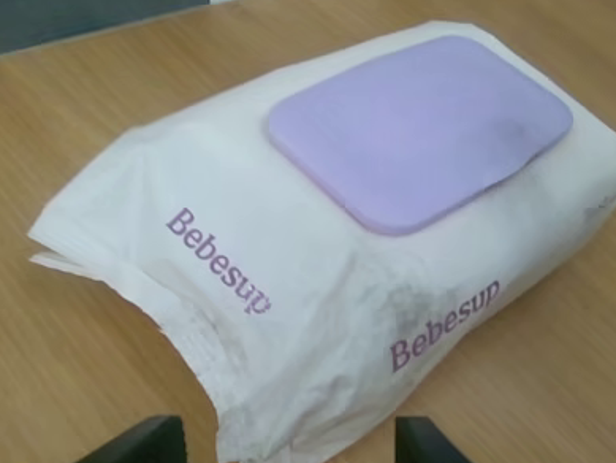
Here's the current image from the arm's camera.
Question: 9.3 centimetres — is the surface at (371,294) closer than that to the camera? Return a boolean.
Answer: False

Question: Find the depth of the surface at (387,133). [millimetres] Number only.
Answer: 209

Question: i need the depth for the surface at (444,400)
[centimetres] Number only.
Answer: 23.7

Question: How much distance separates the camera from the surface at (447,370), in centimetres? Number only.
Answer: 24.6

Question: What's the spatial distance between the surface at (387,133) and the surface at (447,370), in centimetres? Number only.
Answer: 10.2

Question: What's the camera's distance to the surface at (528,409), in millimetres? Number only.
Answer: 240

